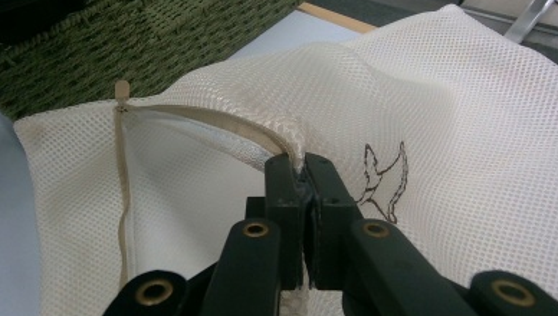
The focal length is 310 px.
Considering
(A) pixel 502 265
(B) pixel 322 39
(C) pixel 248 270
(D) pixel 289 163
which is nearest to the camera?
(C) pixel 248 270

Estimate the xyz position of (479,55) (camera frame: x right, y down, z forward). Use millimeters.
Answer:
(190, -98, 302)

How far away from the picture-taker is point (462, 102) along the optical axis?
29.0 centimetres

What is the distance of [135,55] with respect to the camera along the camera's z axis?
296 mm

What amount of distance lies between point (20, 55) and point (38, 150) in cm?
9.3

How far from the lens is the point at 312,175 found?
98mm

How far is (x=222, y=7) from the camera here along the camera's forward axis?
0.338m

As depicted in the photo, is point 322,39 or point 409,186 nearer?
point 409,186

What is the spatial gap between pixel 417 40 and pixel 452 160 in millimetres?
132

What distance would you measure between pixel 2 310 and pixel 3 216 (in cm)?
9.3

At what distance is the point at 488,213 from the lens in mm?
239

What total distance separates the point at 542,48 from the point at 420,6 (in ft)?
1.653

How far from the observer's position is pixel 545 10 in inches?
51.14

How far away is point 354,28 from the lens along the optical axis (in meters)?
0.400

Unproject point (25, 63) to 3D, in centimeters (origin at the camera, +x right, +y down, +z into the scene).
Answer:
(-19.8, -7.4, 23.7)

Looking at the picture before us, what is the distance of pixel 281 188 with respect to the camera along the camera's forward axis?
89 millimetres

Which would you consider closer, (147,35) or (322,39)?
(147,35)

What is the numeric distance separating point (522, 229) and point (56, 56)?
1.259 feet

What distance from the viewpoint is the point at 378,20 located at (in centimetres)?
141.9

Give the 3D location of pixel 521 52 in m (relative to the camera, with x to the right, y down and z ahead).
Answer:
(0.215, -0.094, 0.283)

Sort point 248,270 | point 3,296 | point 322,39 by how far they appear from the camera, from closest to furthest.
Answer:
point 248,270 < point 3,296 < point 322,39

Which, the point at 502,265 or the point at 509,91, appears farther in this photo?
the point at 509,91

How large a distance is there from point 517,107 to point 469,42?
7.8cm
